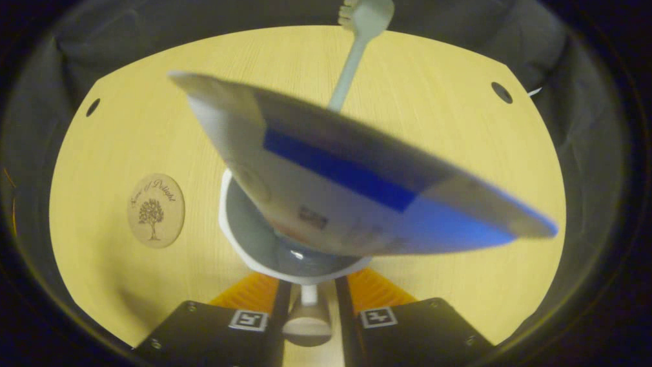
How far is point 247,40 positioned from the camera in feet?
0.821

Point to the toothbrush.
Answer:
[357,42]

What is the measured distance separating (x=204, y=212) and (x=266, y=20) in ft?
1.446

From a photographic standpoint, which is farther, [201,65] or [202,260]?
[201,65]

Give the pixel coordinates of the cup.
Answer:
[250, 236]

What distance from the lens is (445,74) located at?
23.7 cm

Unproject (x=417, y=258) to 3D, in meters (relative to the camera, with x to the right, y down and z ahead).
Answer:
(0.086, 0.079, 0.168)

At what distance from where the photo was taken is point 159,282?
143 mm

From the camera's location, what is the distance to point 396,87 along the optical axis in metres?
0.223

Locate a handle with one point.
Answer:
[308, 314]

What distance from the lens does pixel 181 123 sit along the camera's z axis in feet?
0.636

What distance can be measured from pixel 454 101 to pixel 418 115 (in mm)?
77

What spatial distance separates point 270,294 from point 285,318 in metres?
0.018

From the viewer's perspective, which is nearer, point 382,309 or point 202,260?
point 382,309

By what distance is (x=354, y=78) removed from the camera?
0.225 meters

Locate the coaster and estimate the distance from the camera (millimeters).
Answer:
(155, 210), 161 millimeters

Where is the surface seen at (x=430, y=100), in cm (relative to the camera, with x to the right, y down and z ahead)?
(13.3, -11.5, 21.8)

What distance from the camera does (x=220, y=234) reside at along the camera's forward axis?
0.544ft

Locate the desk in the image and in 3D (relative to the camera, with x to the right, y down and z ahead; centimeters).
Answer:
[452,145], at (14.5, -4.6, 20.0)

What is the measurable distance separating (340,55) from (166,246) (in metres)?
0.345

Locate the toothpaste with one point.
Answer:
(348, 185)

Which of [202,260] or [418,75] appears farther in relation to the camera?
[418,75]

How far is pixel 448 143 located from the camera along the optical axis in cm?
20.1
